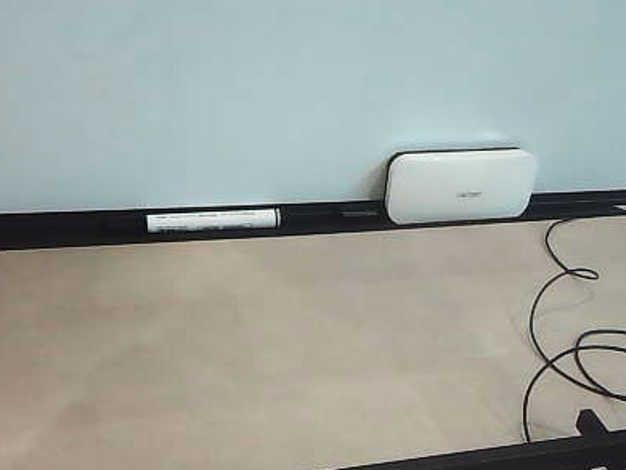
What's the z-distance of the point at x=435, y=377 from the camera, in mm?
1512 mm

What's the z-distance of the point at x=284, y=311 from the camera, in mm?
1685 mm

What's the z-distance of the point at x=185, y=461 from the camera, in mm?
1271 mm

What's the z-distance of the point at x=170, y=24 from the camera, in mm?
526 mm

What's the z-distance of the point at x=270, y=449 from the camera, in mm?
1306 mm

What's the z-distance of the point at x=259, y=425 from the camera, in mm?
1358 mm

